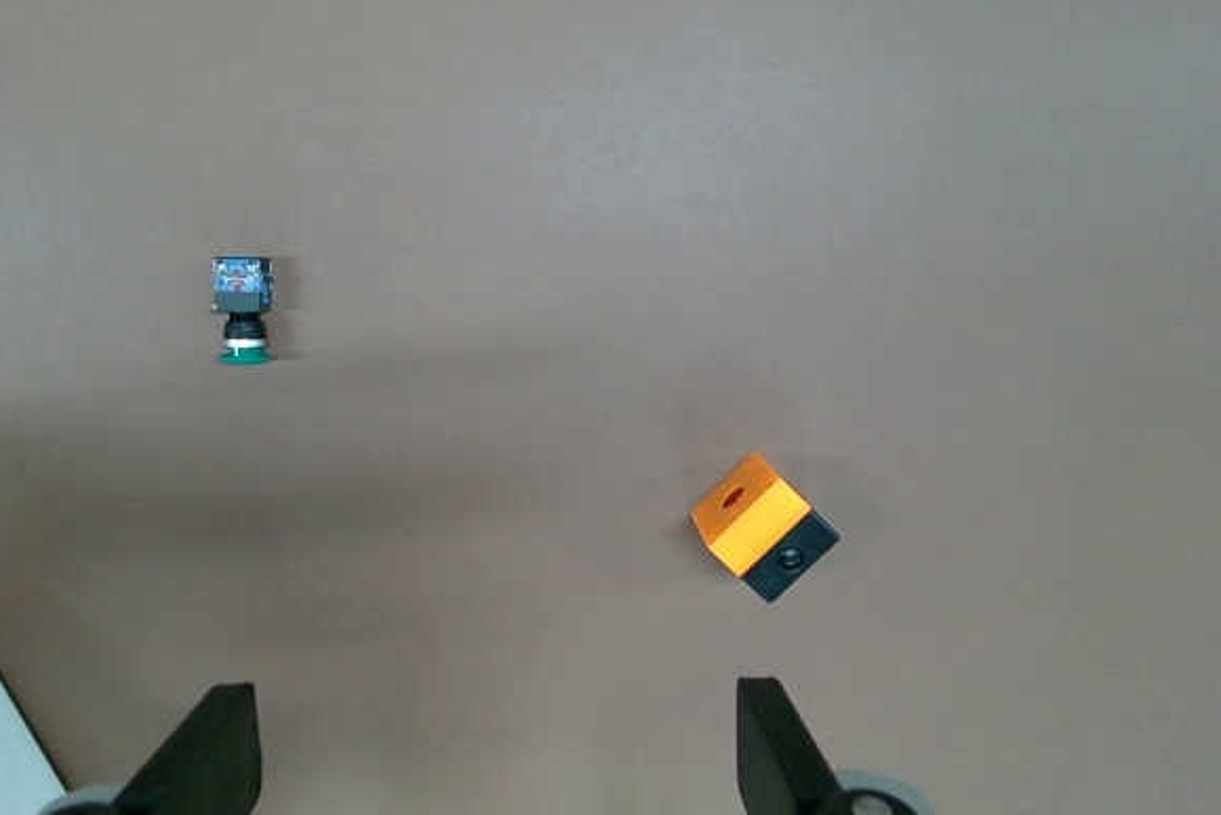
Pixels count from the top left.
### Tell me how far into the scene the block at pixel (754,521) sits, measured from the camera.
approx. 22.7 inches

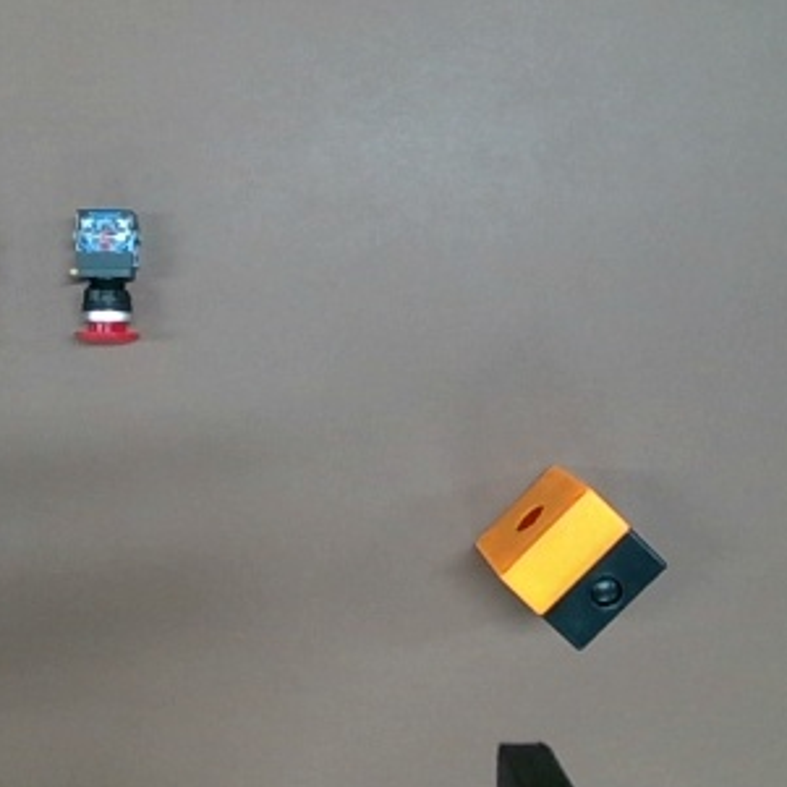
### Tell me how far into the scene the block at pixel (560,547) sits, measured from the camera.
approx. 22.5 inches

